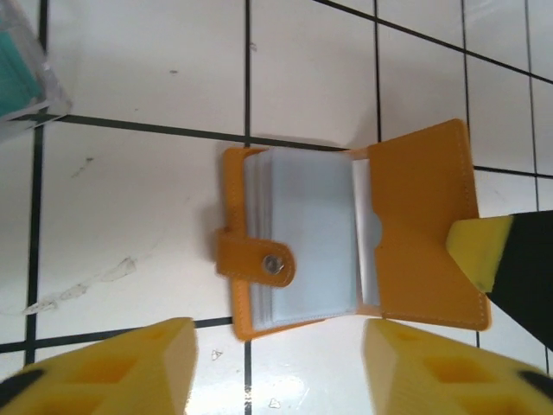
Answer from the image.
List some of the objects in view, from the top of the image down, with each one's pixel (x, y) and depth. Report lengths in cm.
- clear plastic teal box: [31, 95]; 13.8 cm
- orange leather card holder: [422, 181]; 18.1 cm

